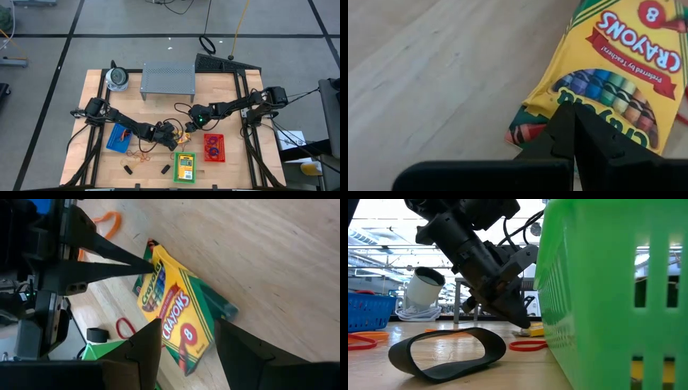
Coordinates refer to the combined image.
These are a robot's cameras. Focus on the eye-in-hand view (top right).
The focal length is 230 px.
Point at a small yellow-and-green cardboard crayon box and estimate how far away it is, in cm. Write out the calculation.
Position in the image: (623, 78)
Endpoints: (556, 50), (675, 117)
Size in pixels = √((675 - 556)² + (117 - 50)²) = 137 px
Physical size ≈ 5.8 cm
Distance = focal length × physical size / size in pixels = 230 × 5.8 / 137 = 9.7 cm
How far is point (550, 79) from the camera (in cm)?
9.4
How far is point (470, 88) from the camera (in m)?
0.095
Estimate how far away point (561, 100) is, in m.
0.093
